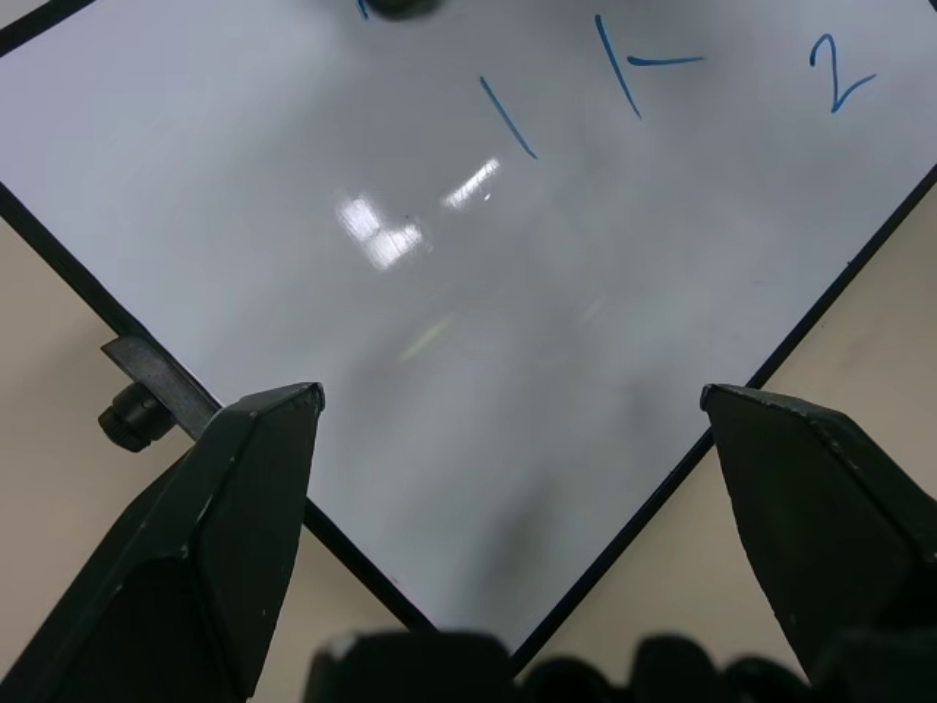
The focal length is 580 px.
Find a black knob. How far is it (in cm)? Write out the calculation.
Pixel: (129, 418)
Endpoints: (113, 399), (154, 440)
Size in the image = √((154 - 113)² + (440 - 399)²) = 58 px
Actual size ≈ 1.2 cm
Depth = focal length × actual size / size in the image = 580 × 1.2 / 58 = 12.0 cm
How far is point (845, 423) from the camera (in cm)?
7.6
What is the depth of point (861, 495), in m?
0.066
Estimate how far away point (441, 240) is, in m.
0.158
